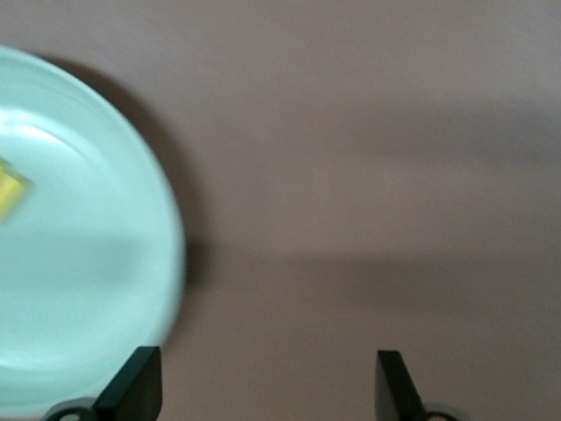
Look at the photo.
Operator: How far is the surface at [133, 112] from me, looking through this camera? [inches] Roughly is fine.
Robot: 10
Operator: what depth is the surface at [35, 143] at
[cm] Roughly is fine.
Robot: 26
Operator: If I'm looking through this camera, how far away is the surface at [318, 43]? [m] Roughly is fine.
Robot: 0.25
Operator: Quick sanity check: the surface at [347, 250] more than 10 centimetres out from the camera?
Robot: Yes
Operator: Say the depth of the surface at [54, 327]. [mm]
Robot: 283
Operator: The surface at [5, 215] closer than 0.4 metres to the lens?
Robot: Yes
